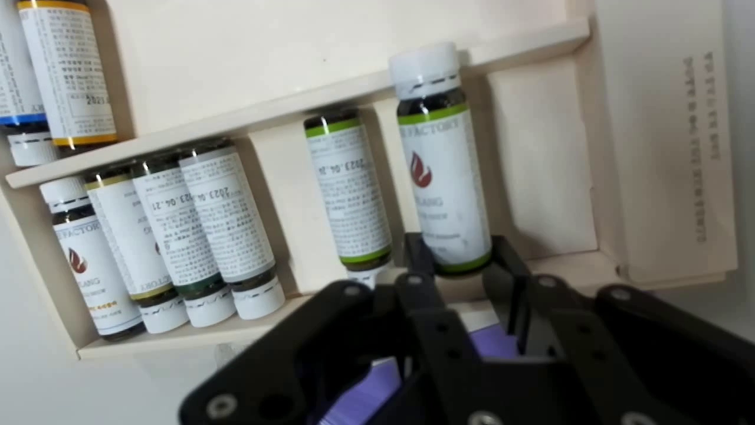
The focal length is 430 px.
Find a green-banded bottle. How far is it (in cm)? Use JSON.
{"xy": [446, 188], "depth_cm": 14.5}
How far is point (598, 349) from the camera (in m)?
0.091
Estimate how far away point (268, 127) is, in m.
0.191
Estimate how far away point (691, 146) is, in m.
0.141
